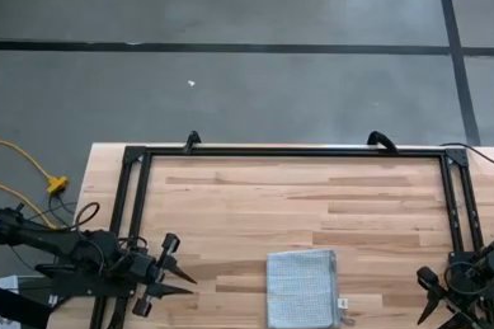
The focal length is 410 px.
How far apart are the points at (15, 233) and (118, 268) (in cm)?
24.1
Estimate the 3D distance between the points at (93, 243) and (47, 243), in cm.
15.5
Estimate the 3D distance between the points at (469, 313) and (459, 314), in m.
0.03
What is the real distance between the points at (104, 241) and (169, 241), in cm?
13.0
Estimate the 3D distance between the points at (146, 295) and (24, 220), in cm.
31.9
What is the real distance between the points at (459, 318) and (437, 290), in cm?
7.0
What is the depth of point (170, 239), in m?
0.87
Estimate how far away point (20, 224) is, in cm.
87.6
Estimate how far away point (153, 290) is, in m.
0.84
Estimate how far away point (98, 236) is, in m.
0.80
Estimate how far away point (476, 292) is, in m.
0.77
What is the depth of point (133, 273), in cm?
79.2
